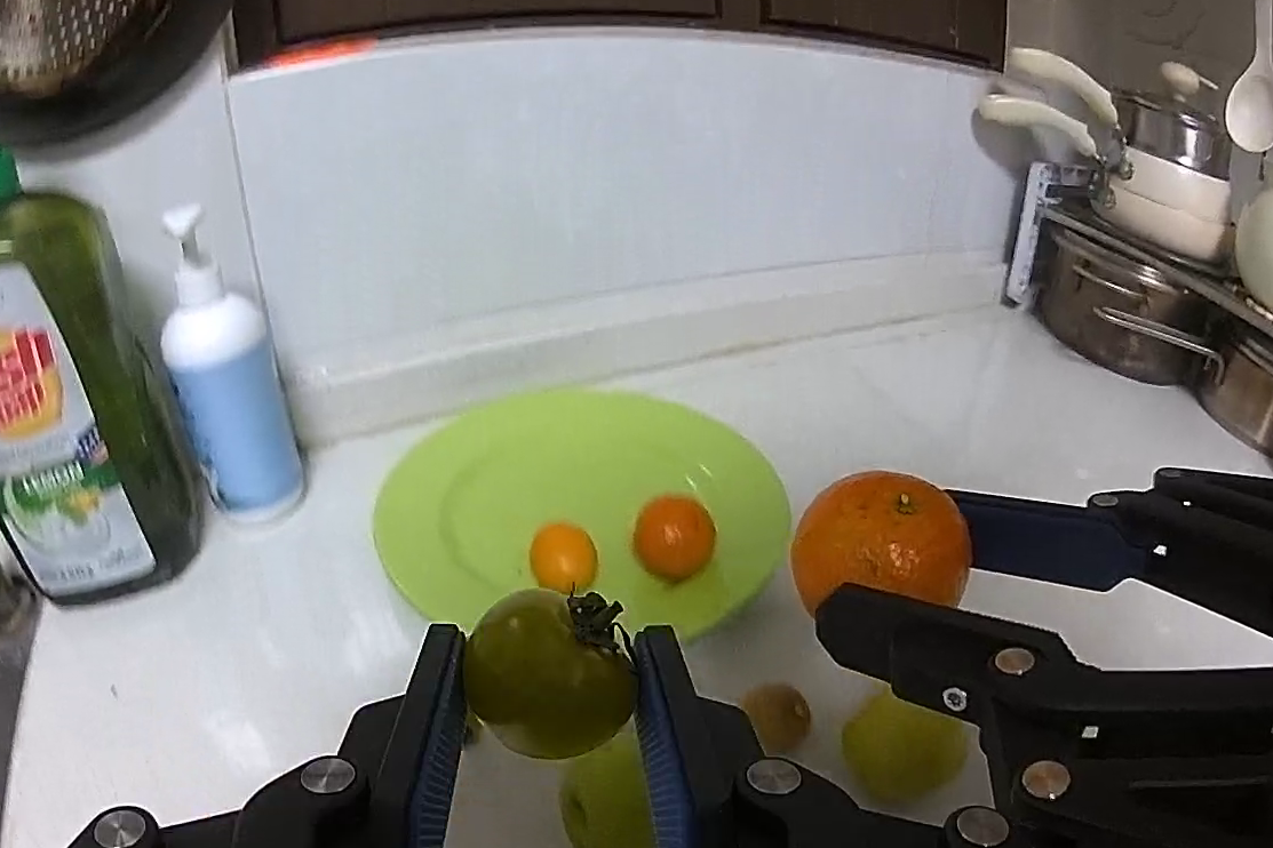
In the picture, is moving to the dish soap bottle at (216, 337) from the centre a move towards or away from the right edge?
away from
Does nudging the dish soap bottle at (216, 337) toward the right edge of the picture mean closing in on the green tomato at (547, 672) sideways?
yes
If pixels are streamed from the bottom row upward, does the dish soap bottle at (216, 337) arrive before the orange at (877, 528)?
no
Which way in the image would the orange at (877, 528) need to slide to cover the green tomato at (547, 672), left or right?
left
